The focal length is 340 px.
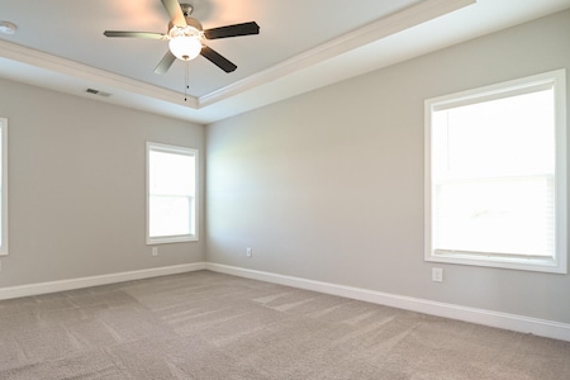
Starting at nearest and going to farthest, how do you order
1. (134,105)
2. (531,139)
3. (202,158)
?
(531,139), (134,105), (202,158)

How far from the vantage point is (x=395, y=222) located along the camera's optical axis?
3853mm

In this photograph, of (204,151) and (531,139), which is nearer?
(531,139)

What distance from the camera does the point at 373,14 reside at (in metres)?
3.26

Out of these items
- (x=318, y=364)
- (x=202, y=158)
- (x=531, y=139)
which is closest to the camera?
(x=318, y=364)

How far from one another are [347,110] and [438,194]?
1416 millimetres

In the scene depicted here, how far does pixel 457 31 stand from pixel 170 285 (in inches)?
168

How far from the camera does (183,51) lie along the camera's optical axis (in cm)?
275

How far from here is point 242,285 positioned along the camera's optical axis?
4.64m

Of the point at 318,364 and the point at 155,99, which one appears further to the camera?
the point at 155,99

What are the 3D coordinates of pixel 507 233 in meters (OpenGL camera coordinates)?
(1.94, -0.41, -3.34)

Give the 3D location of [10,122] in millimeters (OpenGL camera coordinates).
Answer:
(-3295, 819, -3717)

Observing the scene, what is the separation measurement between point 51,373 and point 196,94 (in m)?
4.02

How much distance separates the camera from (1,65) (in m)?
3.36

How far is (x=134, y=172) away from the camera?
4972 mm

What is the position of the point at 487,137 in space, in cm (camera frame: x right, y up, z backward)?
(182, 47, -350)

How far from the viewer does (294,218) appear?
4.74 meters

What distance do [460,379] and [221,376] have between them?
1502 mm

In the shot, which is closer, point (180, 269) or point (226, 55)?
point (226, 55)

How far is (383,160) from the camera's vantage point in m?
3.99

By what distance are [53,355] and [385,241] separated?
10.9ft

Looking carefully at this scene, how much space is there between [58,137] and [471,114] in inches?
186

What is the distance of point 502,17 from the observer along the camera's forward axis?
3.20 meters
